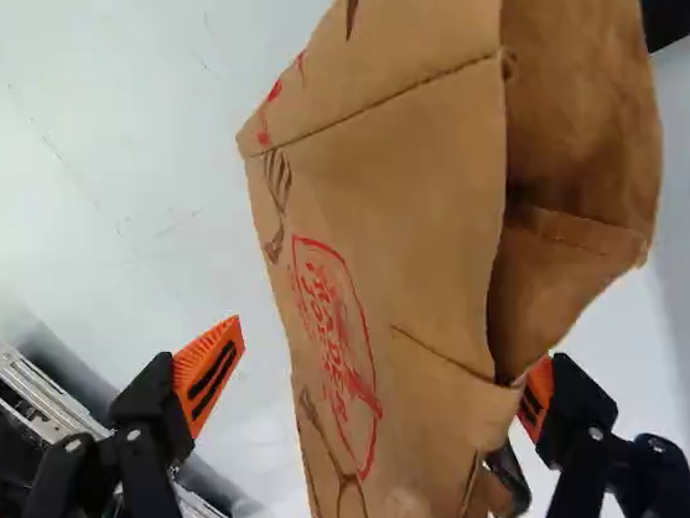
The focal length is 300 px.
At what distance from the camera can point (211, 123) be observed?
0.35 metres

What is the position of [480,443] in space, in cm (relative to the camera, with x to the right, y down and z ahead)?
(3.9, 5.3, 8.2)

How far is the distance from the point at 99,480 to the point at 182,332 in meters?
0.36

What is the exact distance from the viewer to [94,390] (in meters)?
0.47

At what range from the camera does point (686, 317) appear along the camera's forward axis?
1.316ft

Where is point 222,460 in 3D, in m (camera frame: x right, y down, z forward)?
(-0.209, 0.343, 0.508)

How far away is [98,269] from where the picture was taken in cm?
40.6

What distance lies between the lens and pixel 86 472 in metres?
0.10

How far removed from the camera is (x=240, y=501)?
1.765 ft

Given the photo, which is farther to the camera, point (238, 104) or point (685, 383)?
point (685, 383)

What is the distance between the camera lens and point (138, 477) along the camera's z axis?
9.3 cm

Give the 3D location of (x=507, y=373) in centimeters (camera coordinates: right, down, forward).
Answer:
(4.3, 3.0, 7.5)

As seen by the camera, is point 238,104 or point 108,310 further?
point 108,310

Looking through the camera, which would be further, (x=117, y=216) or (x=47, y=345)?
(x=47, y=345)

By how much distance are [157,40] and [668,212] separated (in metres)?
0.65

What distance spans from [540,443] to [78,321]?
0.56 m

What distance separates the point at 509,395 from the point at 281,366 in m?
0.42

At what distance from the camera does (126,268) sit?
405mm

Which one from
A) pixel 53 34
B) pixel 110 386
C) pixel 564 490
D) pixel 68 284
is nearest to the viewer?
pixel 564 490

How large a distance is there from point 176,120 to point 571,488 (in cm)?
43.4

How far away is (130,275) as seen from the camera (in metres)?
0.41

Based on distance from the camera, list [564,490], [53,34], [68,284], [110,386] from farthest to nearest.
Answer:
1. [110,386]
2. [68,284]
3. [53,34]
4. [564,490]
